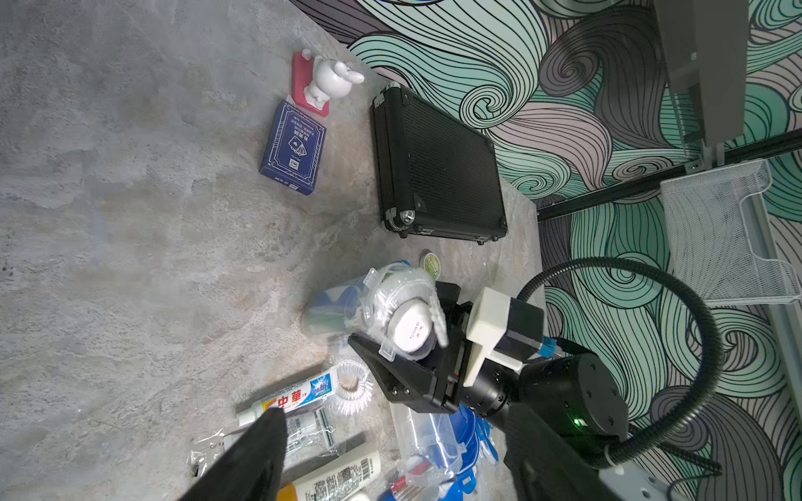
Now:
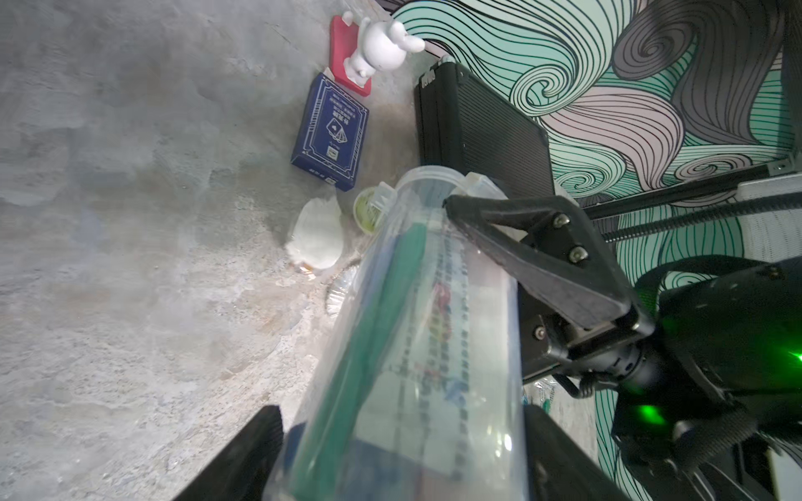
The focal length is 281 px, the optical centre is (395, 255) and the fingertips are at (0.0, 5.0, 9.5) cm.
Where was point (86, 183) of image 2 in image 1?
[95, 191]
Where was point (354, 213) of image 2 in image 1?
[316, 212]
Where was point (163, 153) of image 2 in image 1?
[154, 167]
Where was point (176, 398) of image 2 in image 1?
[167, 356]
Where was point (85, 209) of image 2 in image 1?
[94, 210]
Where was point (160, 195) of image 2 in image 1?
[152, 200]
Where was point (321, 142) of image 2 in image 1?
[284, 155]
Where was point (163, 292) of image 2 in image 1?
[155, 274]
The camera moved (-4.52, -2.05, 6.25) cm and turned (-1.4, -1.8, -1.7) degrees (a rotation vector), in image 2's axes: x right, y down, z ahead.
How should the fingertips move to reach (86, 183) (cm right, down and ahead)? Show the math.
Same point in image 1: (95, 191)
Lens distortion: small
Without the rotation = (95, 191) rotated by (1.4, 1.8, 1.7) degrees = (114, 177)
Disparity in x = 114 - 86 = 28 px
Pixels from centre = 114 - 395 = -281 px
Depth = (focal length · move right - pixels from centre · move ahead) / disparity = (281 · (-4.52) - (-281) · 6.25) / 28 = (-1270.12 - (-1756.25)) / 28 = 486.13 / 28 = 17.4 cm
Right of the camera ≈ -19.2 cm
Down from the camera ≈ -4.3 cm
Offset = (right, down, depth) - fingertips = (-19.2, -4.3, 17.4) - (0.0, 5.0, 9.5) = (-19.2, -9.3, 7.9) cm
Between the fingers? no
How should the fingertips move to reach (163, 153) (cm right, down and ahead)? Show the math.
Same point in image 1: (154, 167)
Lens distortion: small
Without the rotation = (154, 167) rotated by (1.4, 1.8, 1.7) degrees = (170, 155)
Disparity in x = 170 - 163 = 7 px, too small to triangulate
Depth by eye ≈ 20.1 cm
Right of the camera ≈ -16.6 cm
Down from the camera ≈ -6.9 cm
Offset = (right, down, depth) - fingertips = (-16.6, -6.9, 20.1) - (0.0, 5.0, 9.5) = (-16.6, -11.9, 10.6) cm
Between the fingers? no
